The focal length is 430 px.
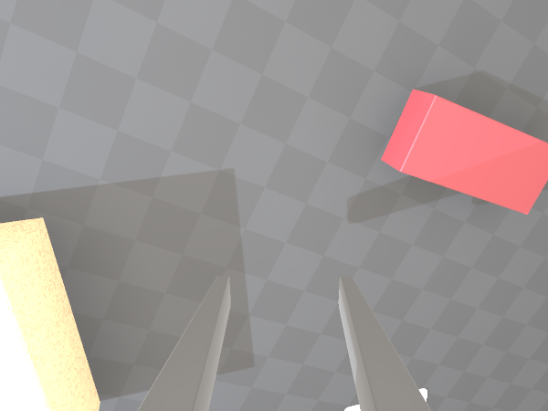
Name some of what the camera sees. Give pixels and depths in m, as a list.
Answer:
- block (469,152): 0.180 m

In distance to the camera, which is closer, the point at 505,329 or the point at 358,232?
the point at 358,232

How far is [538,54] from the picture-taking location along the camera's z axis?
0.19m

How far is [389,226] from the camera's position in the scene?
0.21 m

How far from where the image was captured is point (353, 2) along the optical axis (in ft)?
0.54

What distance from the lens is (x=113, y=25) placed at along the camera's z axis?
0.495 ft

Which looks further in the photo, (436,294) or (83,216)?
(436,294)

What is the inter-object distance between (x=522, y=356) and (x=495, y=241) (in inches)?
3.78

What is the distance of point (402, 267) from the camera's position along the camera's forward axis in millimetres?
220

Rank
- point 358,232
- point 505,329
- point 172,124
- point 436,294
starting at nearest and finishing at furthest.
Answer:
point 172,124, point 358,232, point 436,294, point 505,329

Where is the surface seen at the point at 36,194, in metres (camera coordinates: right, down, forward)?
(-0.092, -0.004, 0.167)

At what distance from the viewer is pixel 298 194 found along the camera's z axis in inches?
7.53

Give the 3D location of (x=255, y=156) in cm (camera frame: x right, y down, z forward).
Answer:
(-0.8, -2.1, 18.0)

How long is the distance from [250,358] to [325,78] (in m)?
0.14

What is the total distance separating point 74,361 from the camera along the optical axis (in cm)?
18.2

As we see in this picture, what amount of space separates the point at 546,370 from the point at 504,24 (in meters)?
0.23

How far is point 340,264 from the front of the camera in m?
0.21
